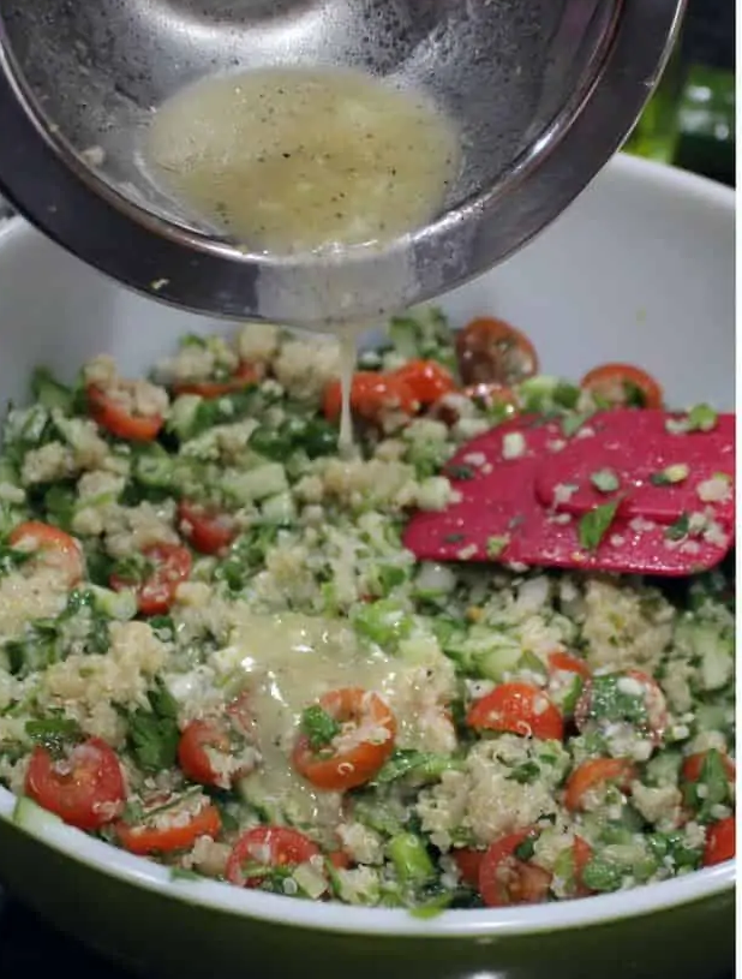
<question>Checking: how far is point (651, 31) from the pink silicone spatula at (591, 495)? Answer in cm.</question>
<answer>Around 13 cm.</answer>
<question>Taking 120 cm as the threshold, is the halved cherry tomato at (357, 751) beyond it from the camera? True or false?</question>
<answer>False.</answer>
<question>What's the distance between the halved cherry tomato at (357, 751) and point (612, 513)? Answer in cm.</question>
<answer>Around 10 cm.</answer>
